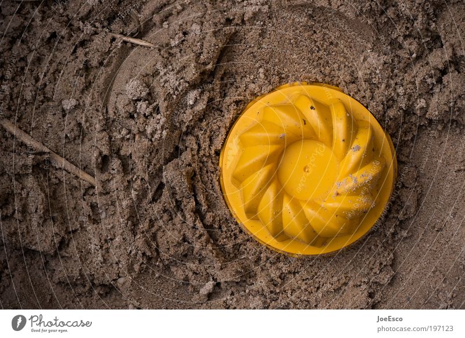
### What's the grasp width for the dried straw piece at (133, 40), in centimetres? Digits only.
0.3

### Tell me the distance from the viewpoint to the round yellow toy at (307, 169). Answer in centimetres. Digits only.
41.6

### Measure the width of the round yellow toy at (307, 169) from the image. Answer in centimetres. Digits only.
9.5

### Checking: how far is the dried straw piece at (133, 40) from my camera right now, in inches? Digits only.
16.9

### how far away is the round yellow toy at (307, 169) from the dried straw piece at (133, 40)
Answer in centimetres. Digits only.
12.0

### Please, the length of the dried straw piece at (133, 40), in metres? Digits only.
0.026

